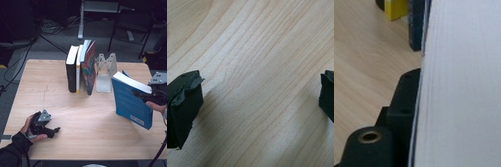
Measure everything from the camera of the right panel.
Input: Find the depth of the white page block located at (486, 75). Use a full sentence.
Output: The distance between the lens and the white page block located at (486, 75) is 3.2 in.
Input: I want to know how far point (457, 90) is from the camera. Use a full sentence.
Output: The estimated depth of point (457, 90) from the camera is 3.1 in.
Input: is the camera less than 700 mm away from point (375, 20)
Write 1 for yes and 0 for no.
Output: 1
